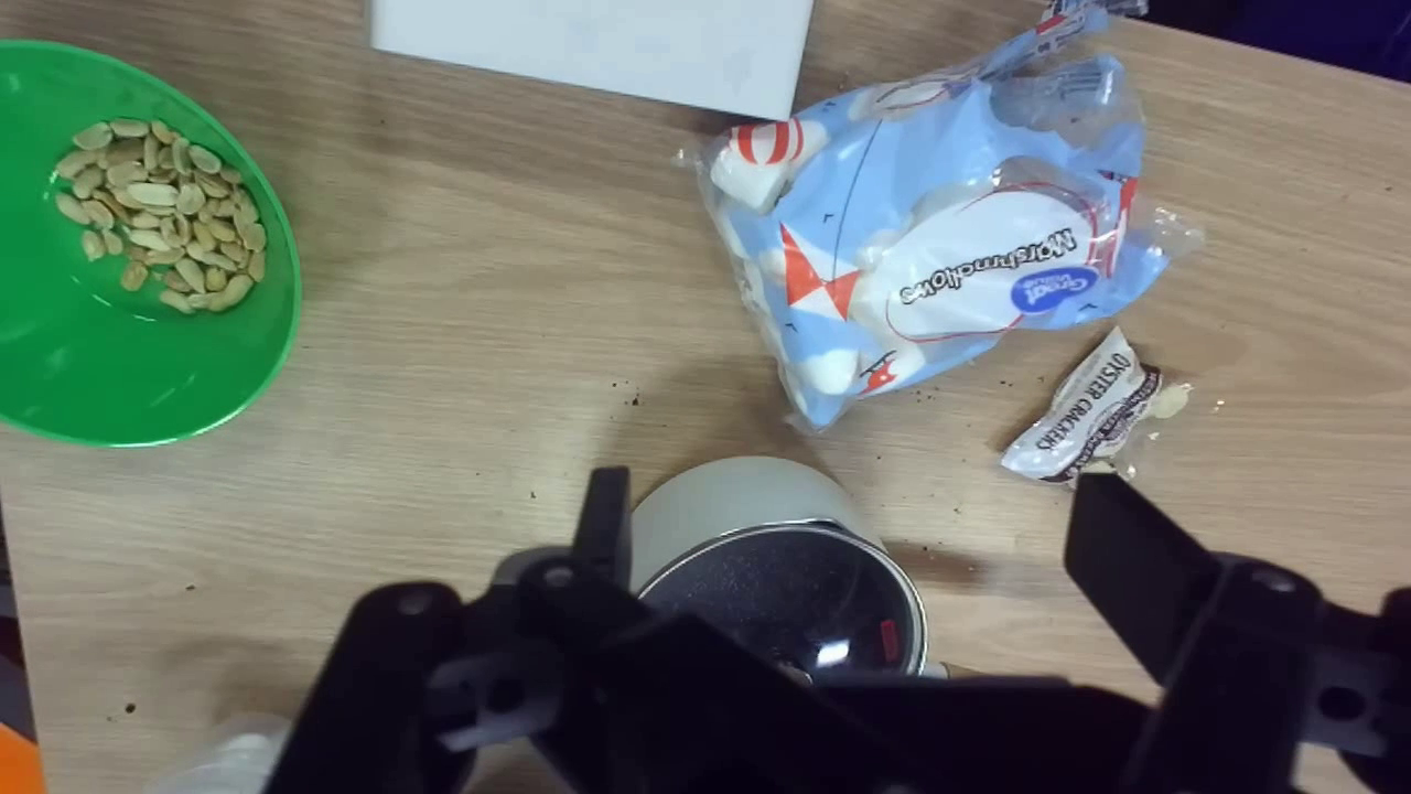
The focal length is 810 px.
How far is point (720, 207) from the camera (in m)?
0.36
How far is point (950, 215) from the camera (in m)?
0.34
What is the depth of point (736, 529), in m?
0.39
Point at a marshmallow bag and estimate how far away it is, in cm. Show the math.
Pixel: (936, 231)
Endpoints: (742, 294), (1143, 134)
Size in the image = √((1143 - 742)² + (294 - 134)²) = 432 px
Real size ≈ 18.2 cm
Depth = focal length · real size / size in the image = 810 · 18.2 / 432 = 34.1 cm
